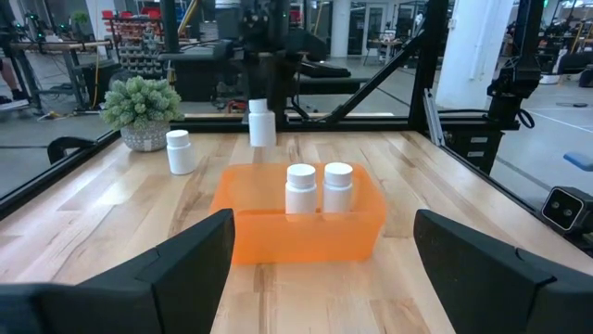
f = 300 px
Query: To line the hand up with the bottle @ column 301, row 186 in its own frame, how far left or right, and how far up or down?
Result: left 0.8 centimetres; down 8.9 centimetres
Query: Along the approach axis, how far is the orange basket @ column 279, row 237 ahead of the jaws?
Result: 18.6 centimetres
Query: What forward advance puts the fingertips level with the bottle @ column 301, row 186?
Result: 24.1 centimetres
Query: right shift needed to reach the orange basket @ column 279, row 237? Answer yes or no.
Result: no
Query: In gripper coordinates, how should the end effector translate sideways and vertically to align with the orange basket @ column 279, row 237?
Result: left 3.2 centimetres; down 12.5 centimetres
